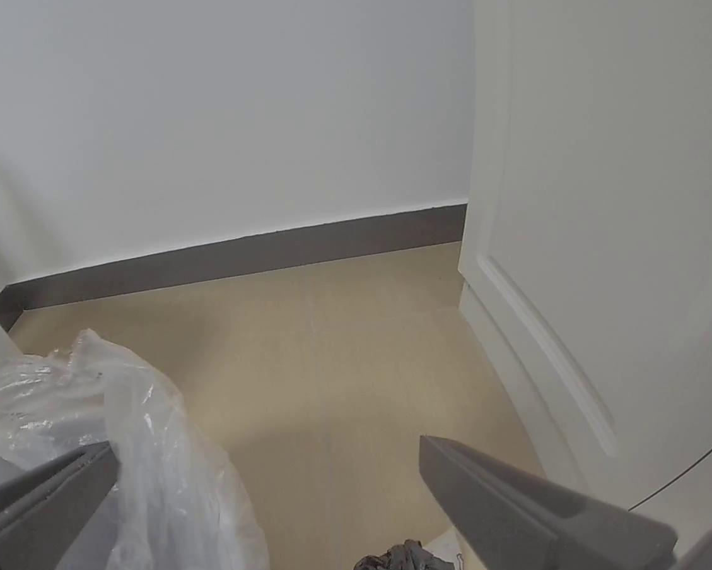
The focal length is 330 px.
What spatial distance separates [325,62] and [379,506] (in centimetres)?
64.6

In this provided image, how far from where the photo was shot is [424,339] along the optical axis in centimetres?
54.7

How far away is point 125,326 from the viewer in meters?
0.571

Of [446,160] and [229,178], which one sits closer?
[229,178]

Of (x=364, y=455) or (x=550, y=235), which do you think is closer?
(x=550, y=235)

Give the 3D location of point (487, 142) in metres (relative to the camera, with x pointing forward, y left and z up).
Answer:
(0.377, -0.165, 0.166)

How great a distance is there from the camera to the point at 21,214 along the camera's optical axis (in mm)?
465

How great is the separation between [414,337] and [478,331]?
0.339 feet

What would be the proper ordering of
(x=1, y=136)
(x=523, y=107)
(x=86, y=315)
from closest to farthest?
1. (x=523, y=107)
2. (x=1, y=136)
3. (x=86, y=315)

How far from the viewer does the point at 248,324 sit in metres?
0.577

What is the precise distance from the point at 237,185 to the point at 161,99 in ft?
0.696

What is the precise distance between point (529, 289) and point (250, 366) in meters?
0.410

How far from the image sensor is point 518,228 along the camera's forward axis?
0.364 m

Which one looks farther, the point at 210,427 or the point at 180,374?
the point at 180,374

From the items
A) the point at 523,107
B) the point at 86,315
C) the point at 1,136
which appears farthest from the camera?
the point at 86,315

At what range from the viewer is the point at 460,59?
0.528 meters

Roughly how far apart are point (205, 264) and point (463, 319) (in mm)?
528

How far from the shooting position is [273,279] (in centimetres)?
67.9

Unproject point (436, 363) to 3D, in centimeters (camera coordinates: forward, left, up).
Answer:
(50.8, -12.6, -11.9)

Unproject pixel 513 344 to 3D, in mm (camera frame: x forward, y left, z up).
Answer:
(407, -201, -73)

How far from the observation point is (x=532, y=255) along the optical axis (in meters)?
0.348

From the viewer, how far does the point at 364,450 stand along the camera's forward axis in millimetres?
400

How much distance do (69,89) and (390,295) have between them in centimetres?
71.7
